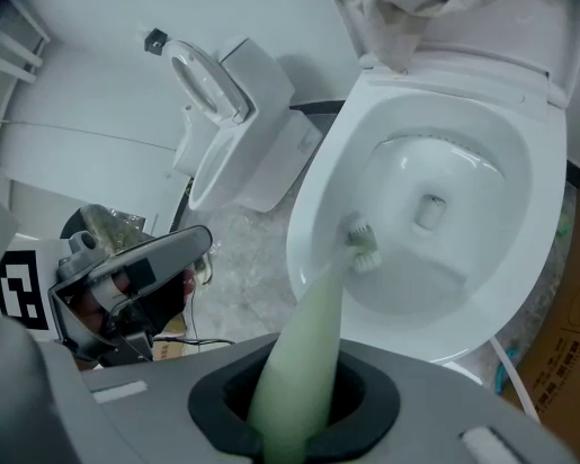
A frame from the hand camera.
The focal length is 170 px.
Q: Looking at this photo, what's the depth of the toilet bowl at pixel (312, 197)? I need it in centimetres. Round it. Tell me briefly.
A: The distance between the lens and the toilet bowl at pixel (312, 197) is 27cm.
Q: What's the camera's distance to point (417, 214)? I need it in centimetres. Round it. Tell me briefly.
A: The z-distance from the camera to point (417, 214) is 38cm.
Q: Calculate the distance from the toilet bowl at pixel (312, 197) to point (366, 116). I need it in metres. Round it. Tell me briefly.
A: The toilet bowl at pixel (312, 197) and point (366, 116) are 0.17m apart.
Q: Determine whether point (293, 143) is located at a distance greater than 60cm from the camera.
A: yes
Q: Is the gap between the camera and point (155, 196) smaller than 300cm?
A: yes
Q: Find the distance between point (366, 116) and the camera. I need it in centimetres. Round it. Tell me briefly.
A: Point (366, 116) is at a depth of 25cm.
